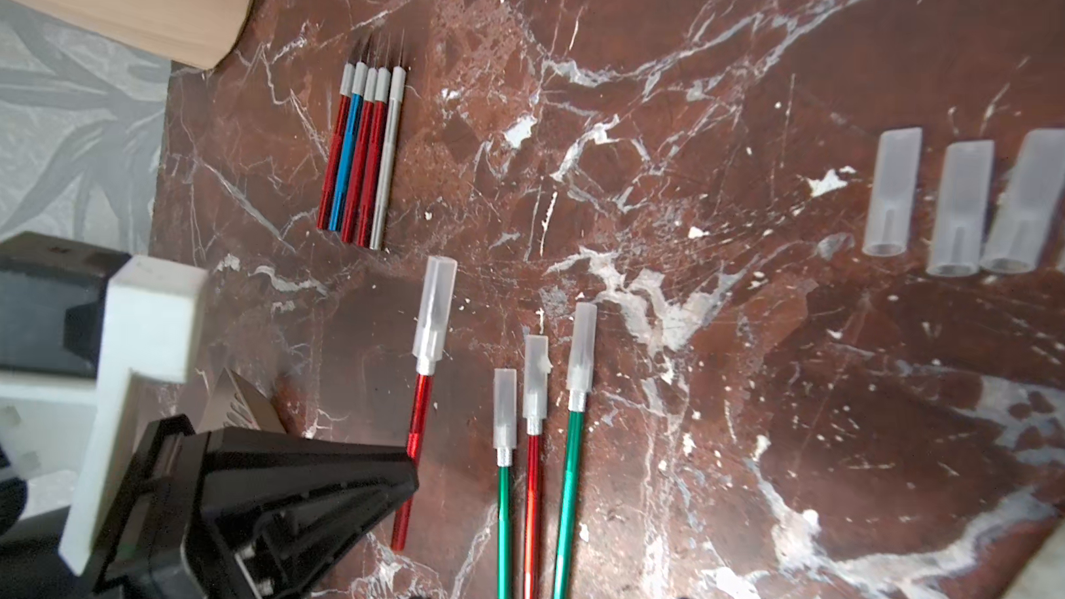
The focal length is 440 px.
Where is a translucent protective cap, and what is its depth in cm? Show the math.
Pixel: (440, 270)
Endpoints: (423, 373), (444, 257)
Apparent size = sqrt((444 - 423)^2 + (373 - 257)^2) = 118 px
True size: about 4.7 cm
Depth = focal length * true size / apparent size = 440 * 4.7 / 118 = 17.5 cm
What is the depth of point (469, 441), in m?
0.261
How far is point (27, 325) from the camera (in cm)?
11.7
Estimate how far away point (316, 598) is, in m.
0.333
